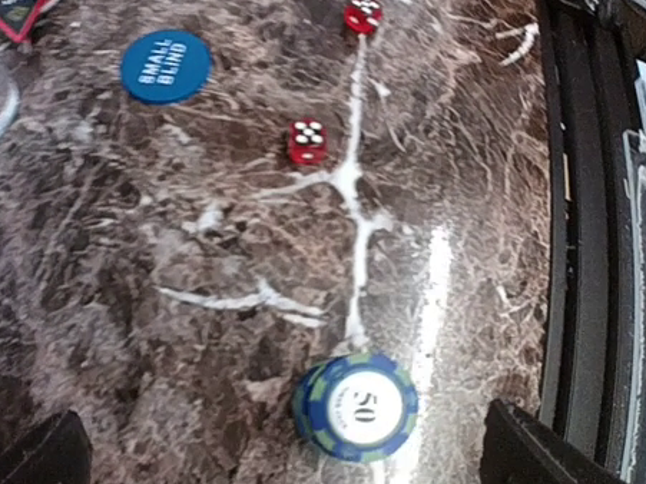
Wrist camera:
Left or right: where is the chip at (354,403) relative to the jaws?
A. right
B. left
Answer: A. right
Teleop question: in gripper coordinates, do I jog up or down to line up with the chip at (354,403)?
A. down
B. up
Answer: A. down
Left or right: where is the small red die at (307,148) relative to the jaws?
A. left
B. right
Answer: B. right
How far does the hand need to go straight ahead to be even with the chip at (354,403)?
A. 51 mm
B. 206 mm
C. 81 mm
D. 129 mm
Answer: A. 51 mm
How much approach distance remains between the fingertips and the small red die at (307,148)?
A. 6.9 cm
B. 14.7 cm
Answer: B. 14.7 cm
